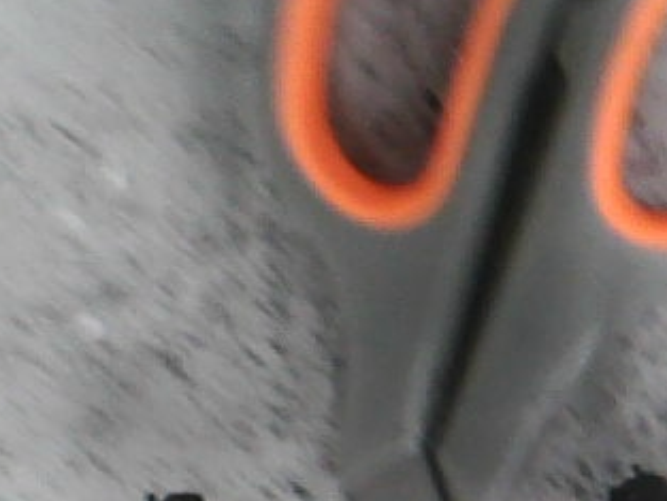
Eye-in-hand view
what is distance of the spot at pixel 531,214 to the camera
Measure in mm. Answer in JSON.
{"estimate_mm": 126}
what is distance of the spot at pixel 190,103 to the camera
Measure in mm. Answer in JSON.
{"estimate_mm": 147}
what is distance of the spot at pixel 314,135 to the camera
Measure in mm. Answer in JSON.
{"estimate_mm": 133}
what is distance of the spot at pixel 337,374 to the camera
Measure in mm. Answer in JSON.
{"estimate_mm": 150}
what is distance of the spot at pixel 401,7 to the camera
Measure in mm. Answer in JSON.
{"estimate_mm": 135}
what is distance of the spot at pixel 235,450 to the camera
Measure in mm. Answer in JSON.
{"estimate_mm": 158}
